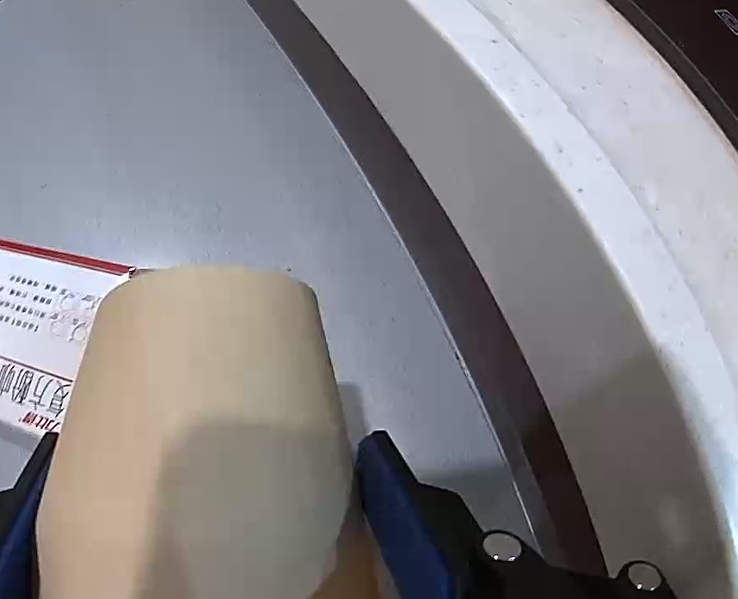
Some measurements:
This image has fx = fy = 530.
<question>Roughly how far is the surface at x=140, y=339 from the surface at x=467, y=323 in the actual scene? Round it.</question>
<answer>13 centimeters</answer>
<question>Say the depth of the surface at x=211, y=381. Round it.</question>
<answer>9 centimeters</answer>
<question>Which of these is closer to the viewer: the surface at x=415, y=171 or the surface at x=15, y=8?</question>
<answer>The surface at x=415, y=171</answer>
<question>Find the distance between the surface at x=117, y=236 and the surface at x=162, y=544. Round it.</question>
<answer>16 centimeters</answer>
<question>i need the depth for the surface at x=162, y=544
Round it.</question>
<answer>7 centimeters</answer>
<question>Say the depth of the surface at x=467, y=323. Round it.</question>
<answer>20 centimeters</answer>
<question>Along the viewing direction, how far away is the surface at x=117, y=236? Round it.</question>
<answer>20 centimeters</answer>
